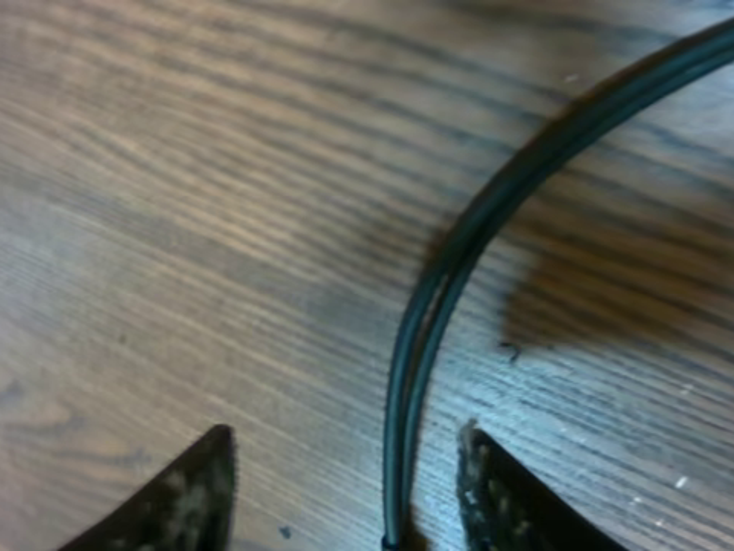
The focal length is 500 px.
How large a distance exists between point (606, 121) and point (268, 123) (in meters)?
0.070

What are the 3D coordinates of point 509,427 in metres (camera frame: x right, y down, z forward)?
(0.034, 0.036, 0.117)

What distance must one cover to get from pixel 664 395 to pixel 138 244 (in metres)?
0.136

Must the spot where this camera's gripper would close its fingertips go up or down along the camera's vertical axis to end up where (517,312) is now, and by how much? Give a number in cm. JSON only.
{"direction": "up", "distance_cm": 2.6}

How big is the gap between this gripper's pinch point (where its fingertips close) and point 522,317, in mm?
46

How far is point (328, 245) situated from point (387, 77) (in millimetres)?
40

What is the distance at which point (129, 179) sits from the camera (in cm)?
13.4

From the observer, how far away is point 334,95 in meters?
0.106

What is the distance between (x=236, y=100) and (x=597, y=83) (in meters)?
0.076

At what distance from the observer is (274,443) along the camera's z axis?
0.148 metres

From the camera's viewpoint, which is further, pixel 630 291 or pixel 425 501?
pixel 425 501

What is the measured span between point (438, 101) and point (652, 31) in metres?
0.037

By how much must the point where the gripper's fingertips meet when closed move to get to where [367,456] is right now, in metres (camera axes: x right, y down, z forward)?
(0.004, 0.016, 0.041)

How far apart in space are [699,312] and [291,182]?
0.290 feet

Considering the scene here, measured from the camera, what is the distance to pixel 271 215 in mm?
121

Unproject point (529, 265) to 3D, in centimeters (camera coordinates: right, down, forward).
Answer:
(3.3, -0.2, 10.3)

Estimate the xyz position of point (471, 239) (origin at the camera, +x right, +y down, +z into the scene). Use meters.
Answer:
(0.022, -0.008, 0.105)

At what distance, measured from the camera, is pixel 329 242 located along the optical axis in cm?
11.8

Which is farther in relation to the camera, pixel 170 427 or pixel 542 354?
pixel 170 427

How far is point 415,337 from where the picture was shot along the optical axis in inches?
4.65

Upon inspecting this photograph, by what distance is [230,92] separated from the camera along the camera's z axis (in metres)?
0.114

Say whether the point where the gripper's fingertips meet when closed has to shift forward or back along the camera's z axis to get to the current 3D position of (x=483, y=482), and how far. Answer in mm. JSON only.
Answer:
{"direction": "back", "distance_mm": 19}

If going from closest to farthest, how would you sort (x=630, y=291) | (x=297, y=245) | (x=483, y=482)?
(x=483, y=482), (x=630, y=291), (x=297, y=245)

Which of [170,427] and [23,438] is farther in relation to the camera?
[23,438]

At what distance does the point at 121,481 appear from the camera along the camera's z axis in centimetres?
18.5

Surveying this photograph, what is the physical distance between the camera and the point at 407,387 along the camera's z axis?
124 millimetres

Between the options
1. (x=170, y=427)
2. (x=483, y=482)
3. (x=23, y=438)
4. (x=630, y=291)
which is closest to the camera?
(x=483, y=482)
